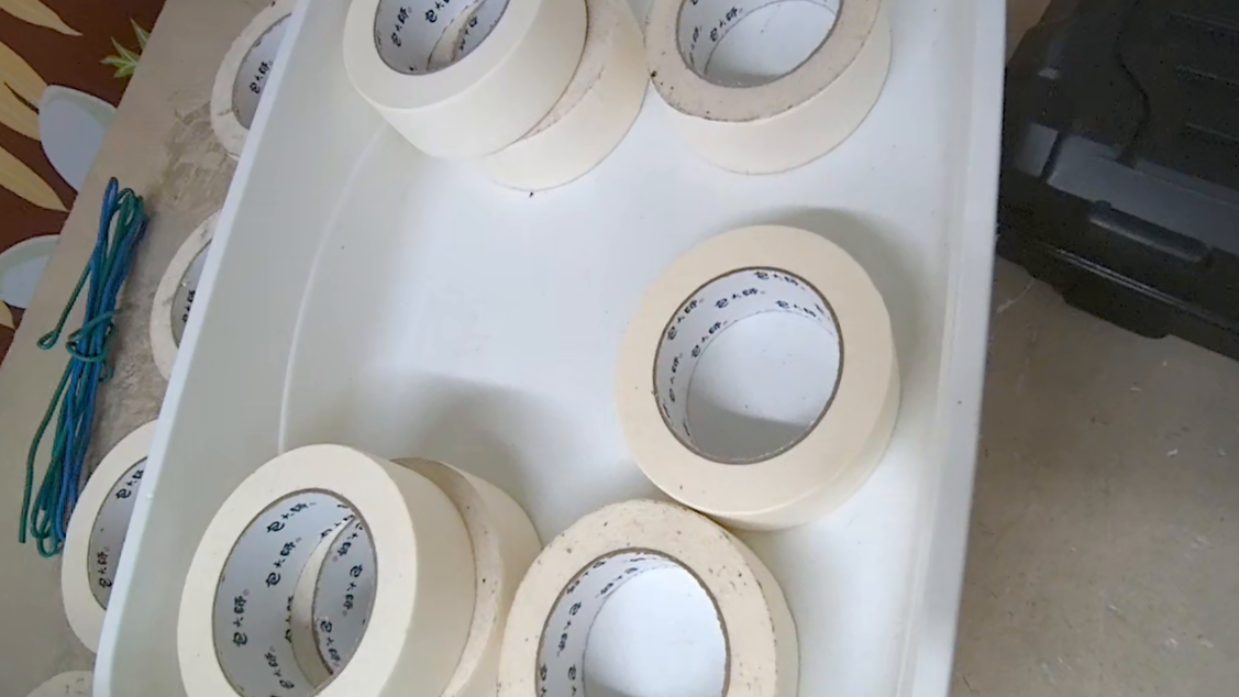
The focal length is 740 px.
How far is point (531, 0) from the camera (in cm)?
33.6
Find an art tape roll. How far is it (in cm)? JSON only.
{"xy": [767, 21], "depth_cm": 38.5}
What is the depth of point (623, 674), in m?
0.321
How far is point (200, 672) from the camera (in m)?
0.296
